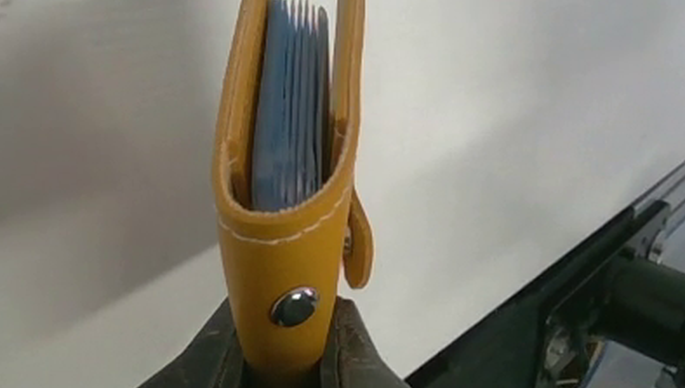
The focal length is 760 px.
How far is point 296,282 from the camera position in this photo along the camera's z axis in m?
0.095

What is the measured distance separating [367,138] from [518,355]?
238 mm

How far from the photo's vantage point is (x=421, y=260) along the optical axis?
0.326 meters

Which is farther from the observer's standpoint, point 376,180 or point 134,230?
point 376,180

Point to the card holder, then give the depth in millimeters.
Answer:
(289,148), 103 millimeters

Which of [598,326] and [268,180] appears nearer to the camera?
[268,180]

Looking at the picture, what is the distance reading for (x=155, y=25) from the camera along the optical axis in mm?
185

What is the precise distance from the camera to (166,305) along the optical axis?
8.56 inches

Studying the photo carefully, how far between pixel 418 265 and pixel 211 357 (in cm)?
22.7

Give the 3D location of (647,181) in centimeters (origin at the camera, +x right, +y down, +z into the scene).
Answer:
(21.7, -0.8, 54.2)

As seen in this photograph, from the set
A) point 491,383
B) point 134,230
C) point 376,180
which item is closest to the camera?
point 134,230

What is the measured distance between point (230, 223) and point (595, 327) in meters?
0.478

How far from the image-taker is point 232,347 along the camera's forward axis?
4.33 inches

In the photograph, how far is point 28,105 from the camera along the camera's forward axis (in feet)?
0.544

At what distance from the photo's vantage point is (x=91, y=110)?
17.8 cm

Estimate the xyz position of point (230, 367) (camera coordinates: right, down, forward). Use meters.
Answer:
(-0.015, 0.024, 0.102)

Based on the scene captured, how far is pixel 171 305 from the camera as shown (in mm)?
219

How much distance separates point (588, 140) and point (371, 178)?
0.656 ft
